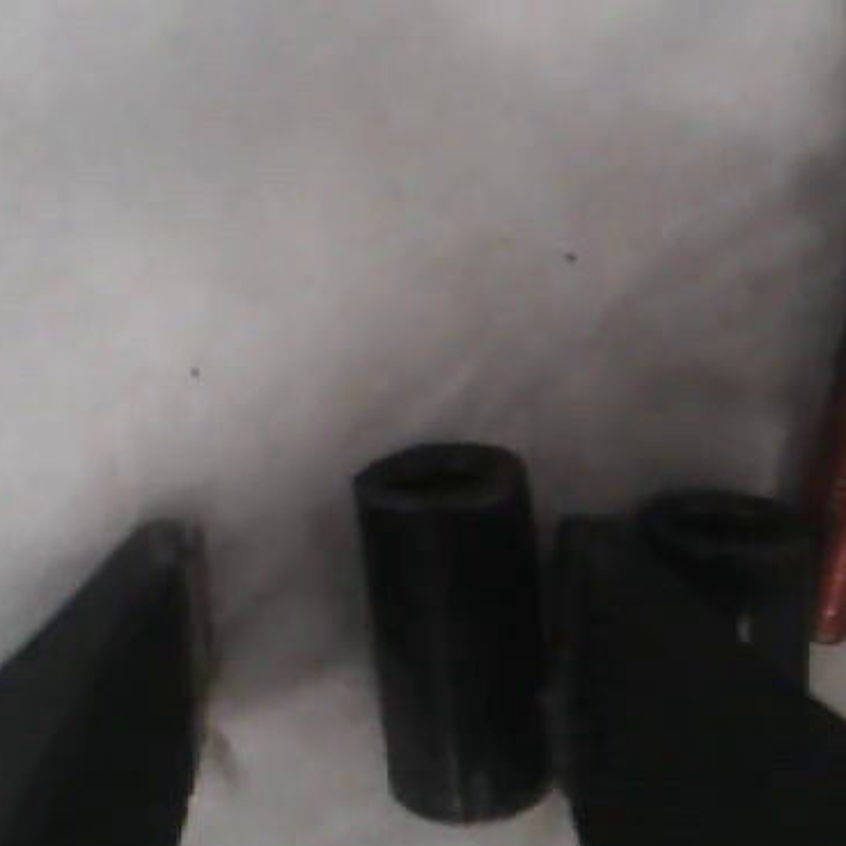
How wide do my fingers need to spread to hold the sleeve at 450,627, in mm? I'd estimate 17 millimetres.
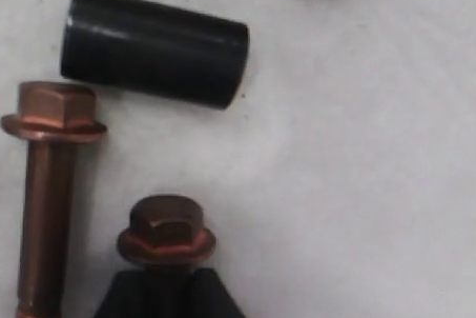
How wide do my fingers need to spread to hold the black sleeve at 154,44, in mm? I'd estimate 16 millimetres.
